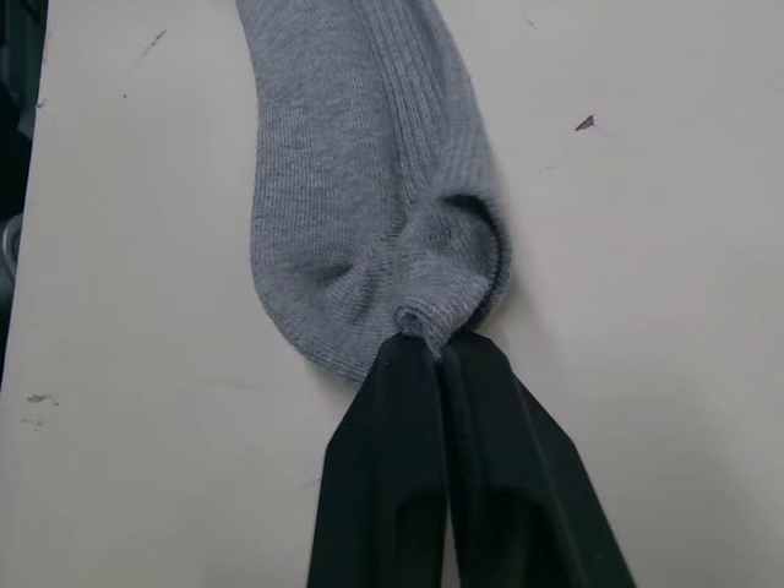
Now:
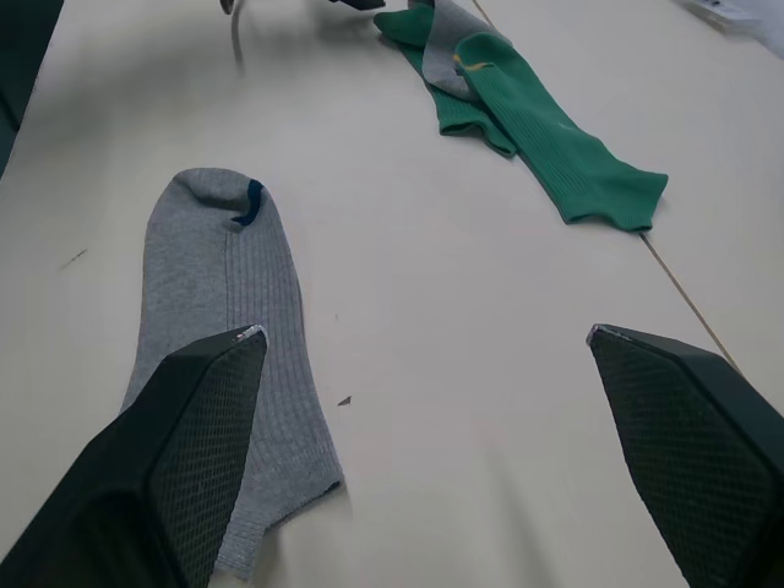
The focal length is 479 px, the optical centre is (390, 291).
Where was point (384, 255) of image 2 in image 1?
out of view
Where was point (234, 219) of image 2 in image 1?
out of view
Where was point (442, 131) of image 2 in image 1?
out of view
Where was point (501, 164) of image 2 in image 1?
out of view
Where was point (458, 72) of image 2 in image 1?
out of view
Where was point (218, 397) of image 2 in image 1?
on the gripper
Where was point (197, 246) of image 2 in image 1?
out of view
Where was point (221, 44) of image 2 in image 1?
out of view
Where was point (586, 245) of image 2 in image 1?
out of view
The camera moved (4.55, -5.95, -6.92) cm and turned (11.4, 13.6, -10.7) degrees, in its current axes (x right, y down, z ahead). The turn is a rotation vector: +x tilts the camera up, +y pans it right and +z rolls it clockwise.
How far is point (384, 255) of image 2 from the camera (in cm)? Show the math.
In image 1: out of view, so can't triangulate
Depth ≈ 28.5 cm
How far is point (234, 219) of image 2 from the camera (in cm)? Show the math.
In image 1: out of view, so can't triangulate
Depth ≈ 27.2 cm
